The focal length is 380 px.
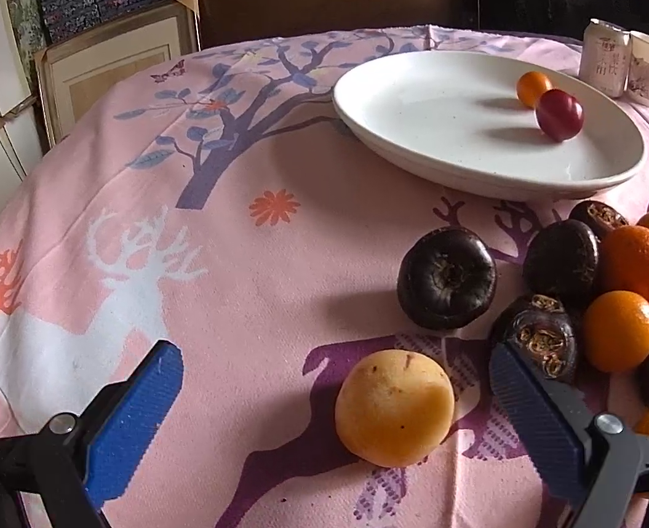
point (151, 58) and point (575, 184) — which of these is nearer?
point (575, 184)

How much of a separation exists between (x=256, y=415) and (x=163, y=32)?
119.3cm

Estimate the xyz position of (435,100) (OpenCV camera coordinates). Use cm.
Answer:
(10.1, -14.8, 31.1)

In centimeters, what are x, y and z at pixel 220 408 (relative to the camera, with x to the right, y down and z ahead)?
(-4.4, 6.1, 14.7)

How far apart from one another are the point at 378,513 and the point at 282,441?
0.153 feet

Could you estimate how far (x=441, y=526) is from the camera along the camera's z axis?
0.345 feet

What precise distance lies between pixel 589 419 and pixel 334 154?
23.8 cm

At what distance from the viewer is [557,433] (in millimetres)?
67

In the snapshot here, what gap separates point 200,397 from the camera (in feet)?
0.494

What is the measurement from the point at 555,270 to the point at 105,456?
18.0 centimetres

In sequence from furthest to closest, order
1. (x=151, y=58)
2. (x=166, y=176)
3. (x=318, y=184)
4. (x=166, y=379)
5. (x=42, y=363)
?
(x=151, y=58), (x=166, y=176), (x=318, y=184), (x=42, y=363), (x=166, y=379)

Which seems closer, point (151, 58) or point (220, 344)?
point (220, 344)

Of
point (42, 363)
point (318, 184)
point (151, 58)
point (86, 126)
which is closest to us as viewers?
point (42, 363)

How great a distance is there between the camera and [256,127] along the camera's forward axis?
313mm

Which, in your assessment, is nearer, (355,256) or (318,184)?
(355,256)

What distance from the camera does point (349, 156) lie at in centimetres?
26.2

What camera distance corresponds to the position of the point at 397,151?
0.200 meters

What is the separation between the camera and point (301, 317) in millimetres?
176

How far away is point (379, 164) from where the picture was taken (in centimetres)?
25.2

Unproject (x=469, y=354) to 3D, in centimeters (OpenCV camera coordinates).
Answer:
(6.3, 4.0, 15.3)

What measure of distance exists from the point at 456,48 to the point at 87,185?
47.6 cm

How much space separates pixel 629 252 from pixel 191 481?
0.693 feet

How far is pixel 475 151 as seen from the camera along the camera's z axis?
24.7 centimetres
